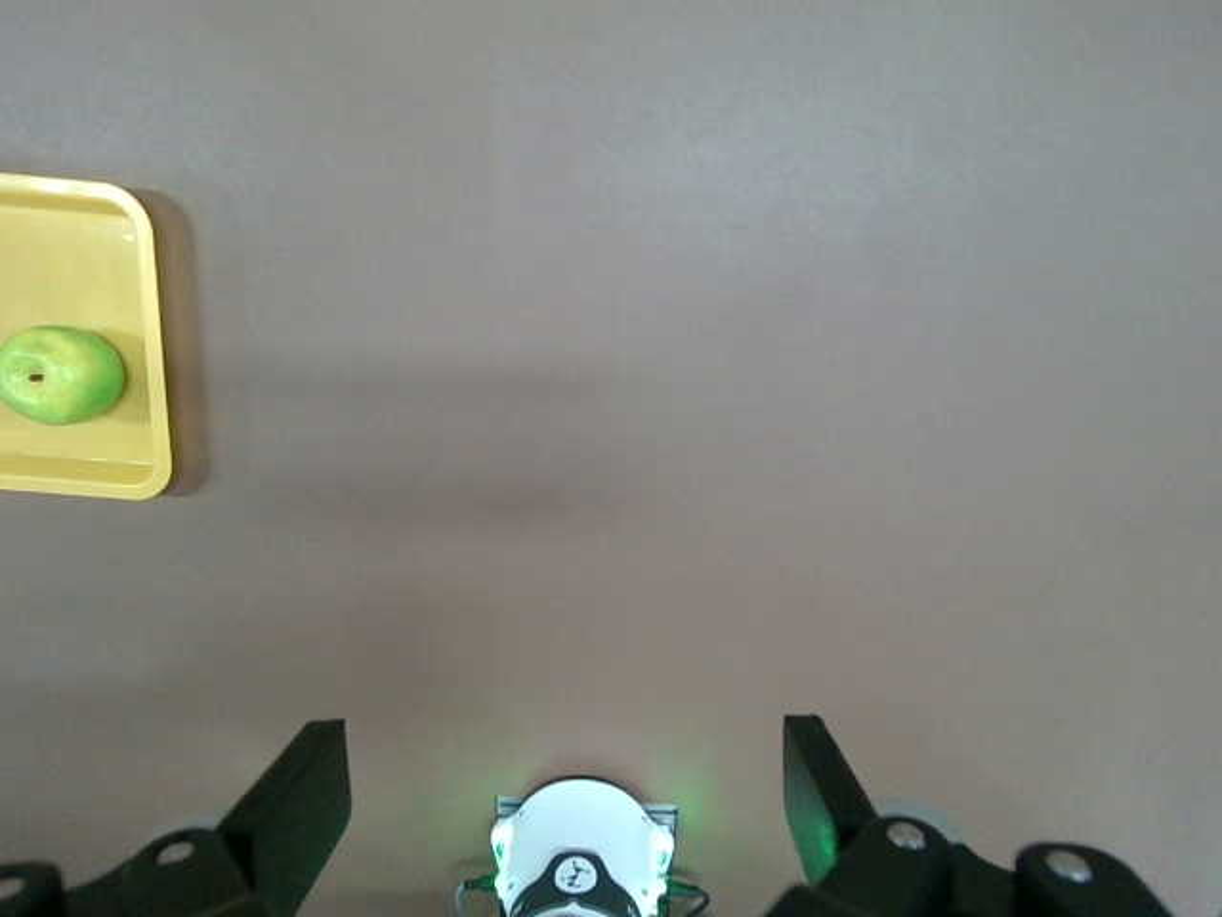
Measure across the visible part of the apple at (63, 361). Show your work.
Real size ~ 8.0 cm
Edge pixels: (63, 325), (63, 425)
Size in pixels = 425 - 325 = 100 px
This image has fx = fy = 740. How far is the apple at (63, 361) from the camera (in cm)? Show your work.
Depth = focal length * real size / size in pixels = 740 * 8.0 / 100 = 59.2 cm
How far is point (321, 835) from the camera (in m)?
0.136
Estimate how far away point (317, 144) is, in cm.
59.1
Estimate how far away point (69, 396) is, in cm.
58.6
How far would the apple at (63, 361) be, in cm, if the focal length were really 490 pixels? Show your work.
Depth = focal length * real size / size in pixels = 490 * 8.0 / 100 = 39.2 cm
